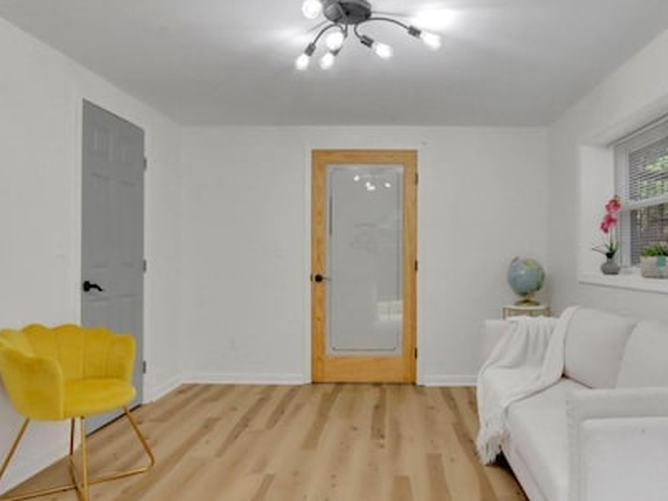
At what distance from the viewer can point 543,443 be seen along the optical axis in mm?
1998

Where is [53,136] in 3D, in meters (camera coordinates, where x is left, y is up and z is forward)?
(1.56, 0.65, 3.13)

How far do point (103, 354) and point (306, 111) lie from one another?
2301mm

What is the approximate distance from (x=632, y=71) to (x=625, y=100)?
167mm

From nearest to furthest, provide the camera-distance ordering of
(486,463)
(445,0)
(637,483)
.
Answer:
1. (637,483)
2. (445,0)
3. (486,463)

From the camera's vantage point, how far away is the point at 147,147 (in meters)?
4.22

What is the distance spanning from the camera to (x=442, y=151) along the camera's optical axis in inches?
180

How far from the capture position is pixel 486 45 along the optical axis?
9.03 ft

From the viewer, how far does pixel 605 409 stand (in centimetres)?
159

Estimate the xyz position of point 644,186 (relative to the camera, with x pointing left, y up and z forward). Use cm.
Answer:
(-208, 43, 326)

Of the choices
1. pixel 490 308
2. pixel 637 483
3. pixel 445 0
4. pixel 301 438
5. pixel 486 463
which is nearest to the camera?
pixel 637 483

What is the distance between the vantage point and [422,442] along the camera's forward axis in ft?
10.5

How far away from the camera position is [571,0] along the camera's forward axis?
7.25 ft

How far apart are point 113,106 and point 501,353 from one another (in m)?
3.07

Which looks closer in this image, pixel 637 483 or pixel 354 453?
pixel 637 483

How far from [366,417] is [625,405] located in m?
2.34

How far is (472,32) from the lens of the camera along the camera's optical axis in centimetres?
260

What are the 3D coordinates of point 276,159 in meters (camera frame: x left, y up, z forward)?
(0.49, 0.82, 4.73)

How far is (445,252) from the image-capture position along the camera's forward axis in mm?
4552

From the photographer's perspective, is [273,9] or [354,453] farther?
[354,453]

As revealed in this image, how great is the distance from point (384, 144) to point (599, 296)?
222 centimetres

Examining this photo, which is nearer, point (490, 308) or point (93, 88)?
point (93, 88)

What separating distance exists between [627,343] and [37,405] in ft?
9.02
